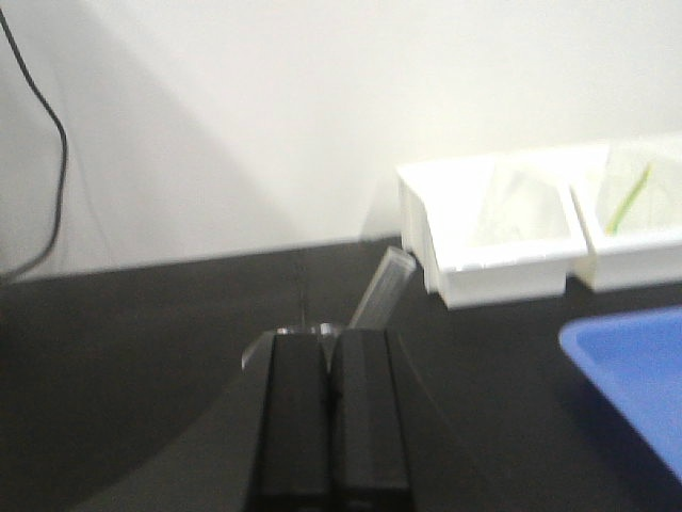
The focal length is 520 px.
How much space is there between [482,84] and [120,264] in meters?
0.60

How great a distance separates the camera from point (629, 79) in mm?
774

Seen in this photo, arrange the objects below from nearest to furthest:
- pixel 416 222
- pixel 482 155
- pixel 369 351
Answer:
pixel 369 351
pixel 416 222
pixel 482 155

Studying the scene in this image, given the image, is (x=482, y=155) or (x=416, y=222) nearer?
(x=416, y=222)

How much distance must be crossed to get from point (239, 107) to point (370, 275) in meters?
0.31

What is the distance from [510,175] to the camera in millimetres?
687

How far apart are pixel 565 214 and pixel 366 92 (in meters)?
0.33

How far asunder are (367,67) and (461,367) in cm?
45.4

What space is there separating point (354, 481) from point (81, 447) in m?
0.42

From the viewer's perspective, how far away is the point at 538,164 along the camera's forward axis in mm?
736

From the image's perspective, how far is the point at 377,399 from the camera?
8.7cm

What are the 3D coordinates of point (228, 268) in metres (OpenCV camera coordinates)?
(-0.152, 0.045, 0.749)

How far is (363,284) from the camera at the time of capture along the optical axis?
2.148ft

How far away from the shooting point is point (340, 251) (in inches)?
30.33

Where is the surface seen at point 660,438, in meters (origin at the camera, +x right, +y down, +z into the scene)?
(0.198, 0.123, 0.320)

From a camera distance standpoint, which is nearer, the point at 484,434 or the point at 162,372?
the point at 484,434

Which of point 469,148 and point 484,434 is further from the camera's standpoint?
point 469,148

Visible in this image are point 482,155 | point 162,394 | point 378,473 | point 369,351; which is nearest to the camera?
point 378,473

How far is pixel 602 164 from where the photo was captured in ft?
2.43

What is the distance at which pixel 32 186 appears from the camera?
29.71 inches

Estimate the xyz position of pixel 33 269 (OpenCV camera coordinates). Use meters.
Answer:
(-0.456, 0.049, 0.792)

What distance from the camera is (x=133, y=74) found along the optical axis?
719 mm

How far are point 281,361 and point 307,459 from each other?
2.6 cm
